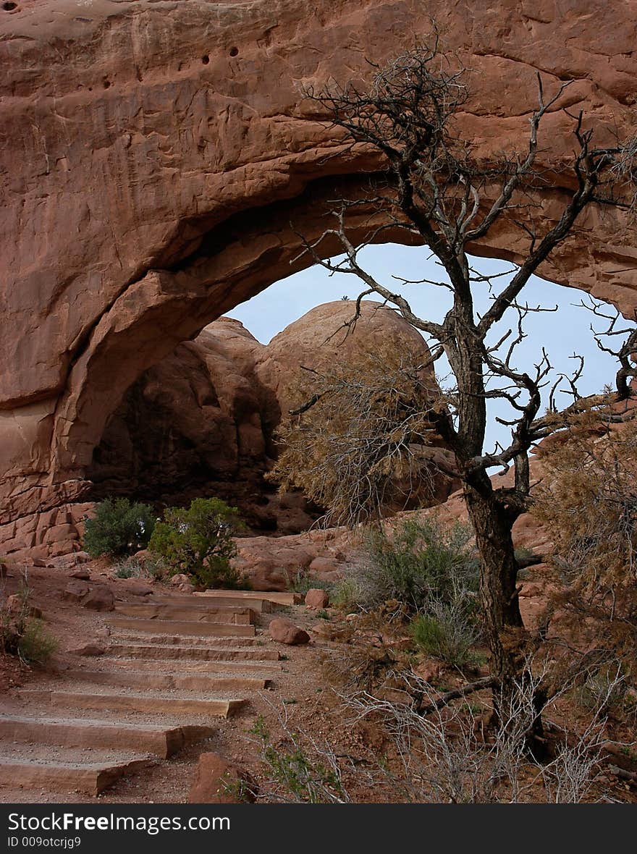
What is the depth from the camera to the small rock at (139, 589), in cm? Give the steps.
Edge pixels: (122, 587), (153, 591)
Physical size parallel to the image plane ≈ 41.6 cm
Size in pixels = √((153 - 122)² + (591 - 587)²) = 31 px
Focal length ≈ 730 px
Distance = focal length · physical size / size in pixels = 730 · 41.6 / 31 = 979.6 cm
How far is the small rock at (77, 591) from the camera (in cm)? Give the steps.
Edge pixels: (62, 591), (89, 591)
Physical size parallel to the image plane ≈ 33.1 cm
Size in pixels = 89 - 62 = 27 px
Distance = focal length · physical size / size in pixels = 730 · 33.1 / 27 = 894.9 cm
